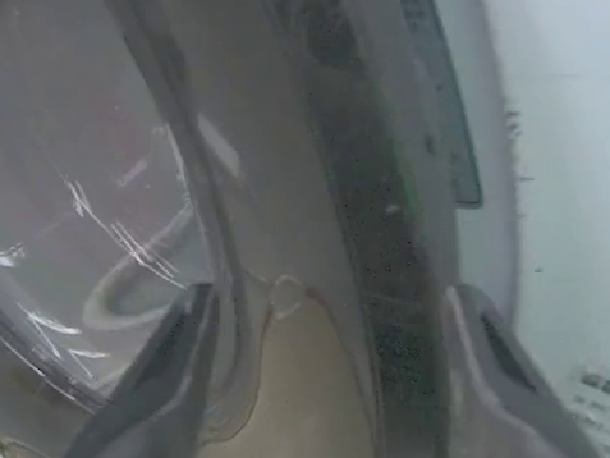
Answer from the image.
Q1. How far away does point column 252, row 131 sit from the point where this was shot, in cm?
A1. 11.3

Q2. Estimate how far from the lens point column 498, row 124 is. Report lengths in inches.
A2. 5.2

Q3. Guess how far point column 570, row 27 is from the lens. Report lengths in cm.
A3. 11.8

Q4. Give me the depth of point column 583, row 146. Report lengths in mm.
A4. 126

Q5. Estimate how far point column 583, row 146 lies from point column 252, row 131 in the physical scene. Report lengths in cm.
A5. 6.7

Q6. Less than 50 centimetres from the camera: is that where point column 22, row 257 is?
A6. yep

